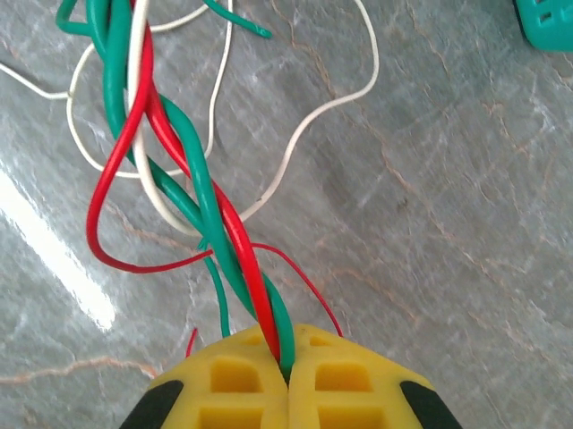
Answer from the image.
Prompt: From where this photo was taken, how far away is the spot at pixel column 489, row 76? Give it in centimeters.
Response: Approximately 18.5 cm

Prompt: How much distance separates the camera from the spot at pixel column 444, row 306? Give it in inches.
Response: Approximately 8.1 in

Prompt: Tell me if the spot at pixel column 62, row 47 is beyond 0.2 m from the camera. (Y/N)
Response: N

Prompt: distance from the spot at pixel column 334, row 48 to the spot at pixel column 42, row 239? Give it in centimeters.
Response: Approximately 14.9 cm

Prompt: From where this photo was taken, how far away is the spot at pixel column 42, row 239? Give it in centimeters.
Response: Approximately 14.0 cm

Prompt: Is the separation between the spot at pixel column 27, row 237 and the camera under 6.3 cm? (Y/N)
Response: N

